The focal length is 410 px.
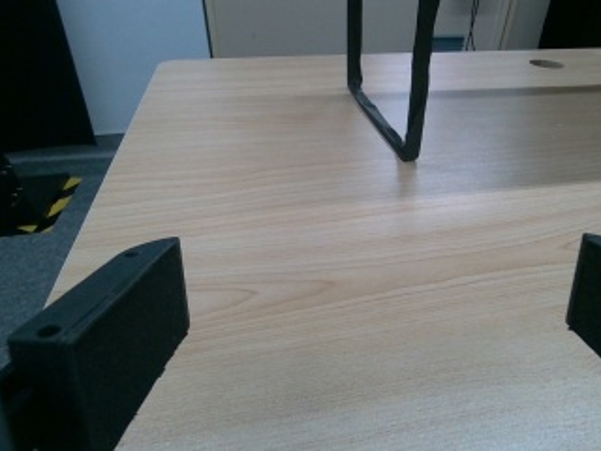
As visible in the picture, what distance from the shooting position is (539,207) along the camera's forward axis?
9.87 inches

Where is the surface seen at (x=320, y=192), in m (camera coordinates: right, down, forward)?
(0.014, -0.022, 0.272)

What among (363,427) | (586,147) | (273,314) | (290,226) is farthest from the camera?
(586,147)

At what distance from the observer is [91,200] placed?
1.481 m

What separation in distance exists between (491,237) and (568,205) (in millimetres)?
74

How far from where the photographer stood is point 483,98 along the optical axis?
43.2 cm

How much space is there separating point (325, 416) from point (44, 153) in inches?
76.69

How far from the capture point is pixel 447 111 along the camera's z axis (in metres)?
0.396

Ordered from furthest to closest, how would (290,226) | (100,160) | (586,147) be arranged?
(100,160) > (586,147) > (290,226)

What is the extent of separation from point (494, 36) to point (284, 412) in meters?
1.965

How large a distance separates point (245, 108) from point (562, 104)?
33.7cm

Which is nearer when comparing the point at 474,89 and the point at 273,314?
the point at 273,314

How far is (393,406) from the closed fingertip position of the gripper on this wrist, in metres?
0.069

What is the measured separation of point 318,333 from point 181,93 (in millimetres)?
358

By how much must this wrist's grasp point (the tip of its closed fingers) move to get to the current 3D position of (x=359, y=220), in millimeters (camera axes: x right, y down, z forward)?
(17, -10, 131)

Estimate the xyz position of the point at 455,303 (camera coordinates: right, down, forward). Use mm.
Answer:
(73, 37, 186)

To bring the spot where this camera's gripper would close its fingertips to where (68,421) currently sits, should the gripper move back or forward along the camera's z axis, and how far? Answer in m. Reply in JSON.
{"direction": "back", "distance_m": 0.050}

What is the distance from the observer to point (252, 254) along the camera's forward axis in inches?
8.63

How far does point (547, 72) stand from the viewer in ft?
1.723

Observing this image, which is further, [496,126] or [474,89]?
[474,89]

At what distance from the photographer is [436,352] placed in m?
0.164

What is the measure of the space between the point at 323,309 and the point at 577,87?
1.565 ft

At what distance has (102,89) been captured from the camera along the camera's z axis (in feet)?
5.067

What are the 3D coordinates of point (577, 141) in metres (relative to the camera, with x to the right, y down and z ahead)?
(0.242, -0.073, 0.336)

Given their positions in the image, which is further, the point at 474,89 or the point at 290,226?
the point at 474,89

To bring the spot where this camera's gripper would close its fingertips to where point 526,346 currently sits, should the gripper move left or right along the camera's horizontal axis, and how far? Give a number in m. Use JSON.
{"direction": "right", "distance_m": 0.076}

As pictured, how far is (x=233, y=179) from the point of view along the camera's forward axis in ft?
0.944
